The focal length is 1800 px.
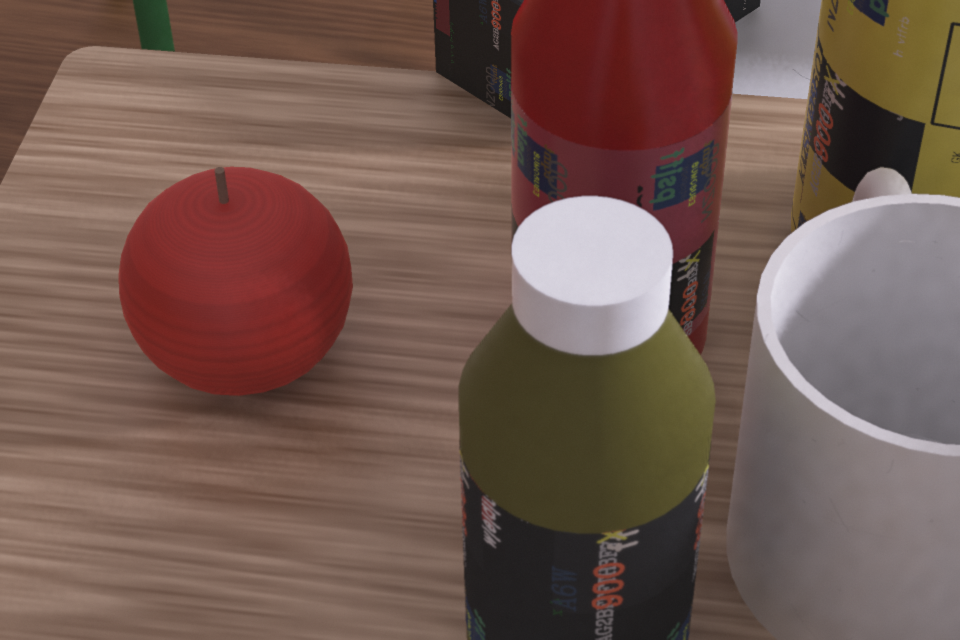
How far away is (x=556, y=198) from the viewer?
1.449 ft

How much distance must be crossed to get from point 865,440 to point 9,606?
0.212 meters

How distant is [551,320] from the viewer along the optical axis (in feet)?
1.088

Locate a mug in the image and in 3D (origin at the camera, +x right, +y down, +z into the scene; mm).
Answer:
[835, 478], at (75, 33, 379)

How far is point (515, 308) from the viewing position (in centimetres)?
34.1

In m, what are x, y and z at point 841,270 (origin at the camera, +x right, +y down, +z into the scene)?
(0.085, -0.012, 0.425)

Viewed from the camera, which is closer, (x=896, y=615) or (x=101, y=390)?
(x=896, y=615)

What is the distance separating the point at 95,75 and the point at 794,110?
227 mm

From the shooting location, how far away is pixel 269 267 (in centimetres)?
45.1

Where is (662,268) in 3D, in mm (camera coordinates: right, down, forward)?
(34, -10, 332)

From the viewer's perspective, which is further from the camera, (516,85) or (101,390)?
(101,390)

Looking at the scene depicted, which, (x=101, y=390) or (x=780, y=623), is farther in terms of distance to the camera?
(x=101, y=390)

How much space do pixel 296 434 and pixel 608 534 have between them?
5.63 inches

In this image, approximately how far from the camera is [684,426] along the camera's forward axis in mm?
350

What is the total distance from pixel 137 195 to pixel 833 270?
225mm

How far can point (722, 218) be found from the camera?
1.756 ft

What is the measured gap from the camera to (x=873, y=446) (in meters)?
0.366

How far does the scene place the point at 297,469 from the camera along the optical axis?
0.469 meters
